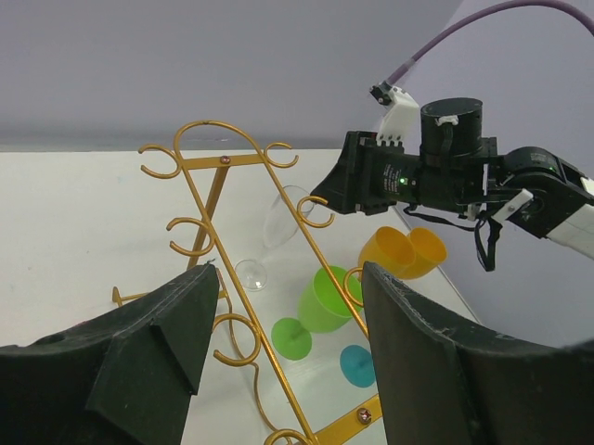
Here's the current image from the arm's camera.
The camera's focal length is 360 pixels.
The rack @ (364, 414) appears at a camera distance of twenty-three centimetres.
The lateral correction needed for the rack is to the right.
